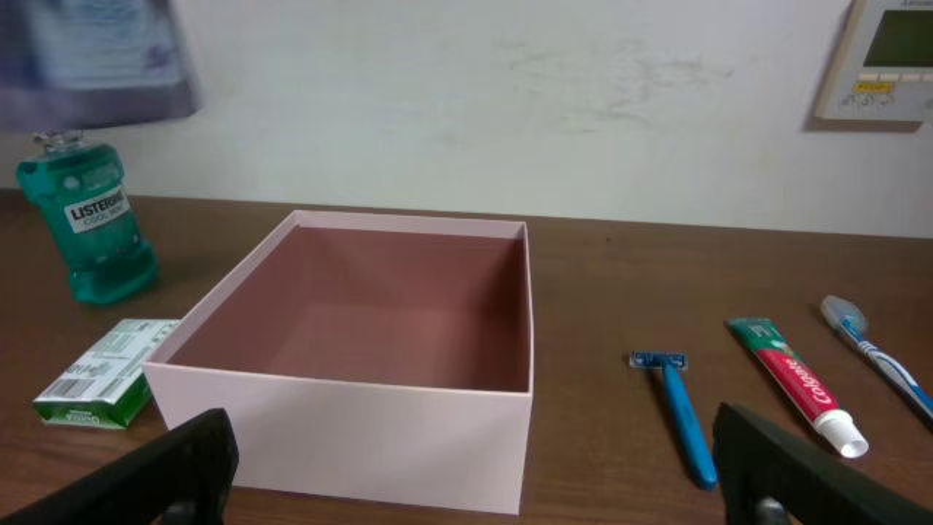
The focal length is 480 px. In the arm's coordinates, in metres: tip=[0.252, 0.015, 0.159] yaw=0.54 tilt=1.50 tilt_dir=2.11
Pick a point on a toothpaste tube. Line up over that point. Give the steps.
Toothpaste tube: at (755, 333)
Spot straight below the gripper: below the image
Gap right in the image ≈ 0.246 m
Gap up in the image ≈ 0.249 m
Image right, in the arm's axes = (cos(yaw), sin(yaw)) = (cos(0.54), sin(0.54)) = (0.858, 0.514)
Image up, in the arm's axes = (-sin(yaw), cos(yaw)) = (-0.514, 0.858)
Move = gap right × image right + gap up × image up = 0.246 × (0.858, 0.514) + 0.249 × (-0.514, 0.858) = (0.083, 0.340) m
Goal = tip + move = (0.252, 0.015) + (0.083, 0.340) = (0.335, 0.355) m
Distance to move = √(0.083² + 0.340²) = 0.350 m
Lined up already (within 0.02 m)? 0.350 ≥ 0.02, so no
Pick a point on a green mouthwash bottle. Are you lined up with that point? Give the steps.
Green mouthwash bottle: at (69, 177)
Spot straight below the gripper: below the image
Gap right in the image ≈ -0.324 m
Gap up in the image ≈ 0.302 m
Image right, in the arm's axes = (cos(yaw), sin(yaw)) = (cos(0.54), sin(0.54)) = (0.858, 0.514)
Image up, in the arm's axes = (-sin(yaw), cos(yaw)) = (-0.514, 0.858)
Move = gap right × image right + gap up × image up = -0.324 × (0.858, 0.514) + 0.302 × (-0.514, 0.858) = (-0.433, 0.093) m
Goal = tip + move = (0.252, 0.015) + (-0.433, 0.093) = (-0.181, 0.108) m
Distance to move = √((-0.433)² + 0.093²) = 0.443 m
Lined up (within 0.02 m)? 0.443 ≥ 0.02, so no
